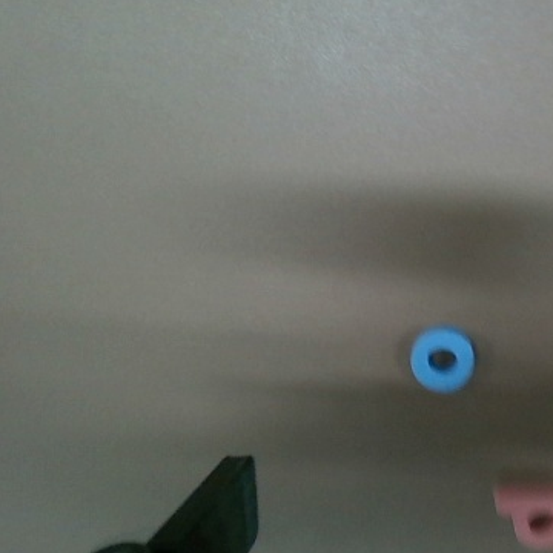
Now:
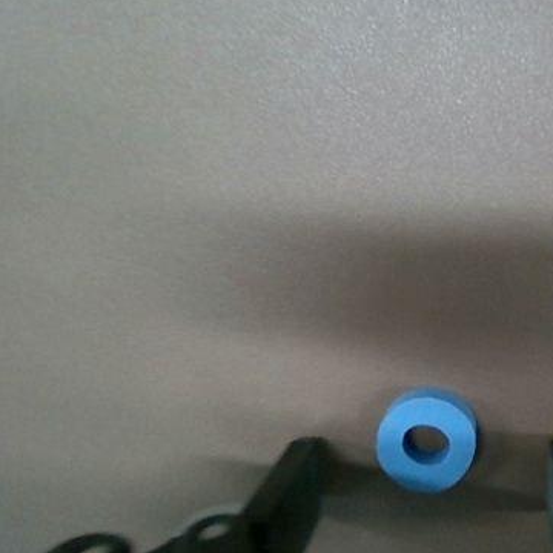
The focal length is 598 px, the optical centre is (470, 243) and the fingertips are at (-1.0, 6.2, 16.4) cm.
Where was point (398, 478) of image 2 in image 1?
[428, 385]
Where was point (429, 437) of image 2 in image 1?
[443, 357]
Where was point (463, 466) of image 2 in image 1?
[468, 373]
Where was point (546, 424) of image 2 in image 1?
[516, 346]
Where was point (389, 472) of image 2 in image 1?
[421, 382]
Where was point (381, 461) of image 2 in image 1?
[416, 375]
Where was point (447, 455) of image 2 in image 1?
[457, 367]
